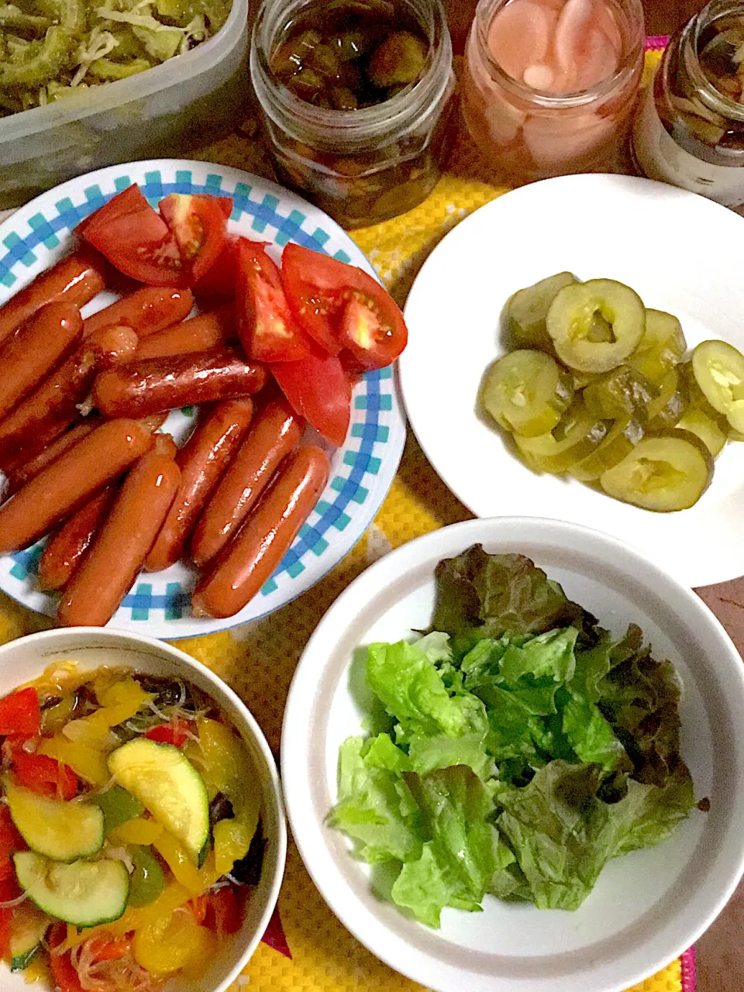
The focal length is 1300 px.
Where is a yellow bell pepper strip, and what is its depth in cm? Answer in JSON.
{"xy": [232, 785], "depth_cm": 59.1}
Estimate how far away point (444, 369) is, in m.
0.651
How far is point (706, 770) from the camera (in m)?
0.571
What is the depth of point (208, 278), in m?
0.654
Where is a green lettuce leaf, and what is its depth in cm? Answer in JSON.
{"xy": [449, 844], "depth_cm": 56.0}
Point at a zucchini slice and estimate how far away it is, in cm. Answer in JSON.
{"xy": [166, 790], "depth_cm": 56.6}
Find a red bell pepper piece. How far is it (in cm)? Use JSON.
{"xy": [45, 775], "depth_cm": 57.8}
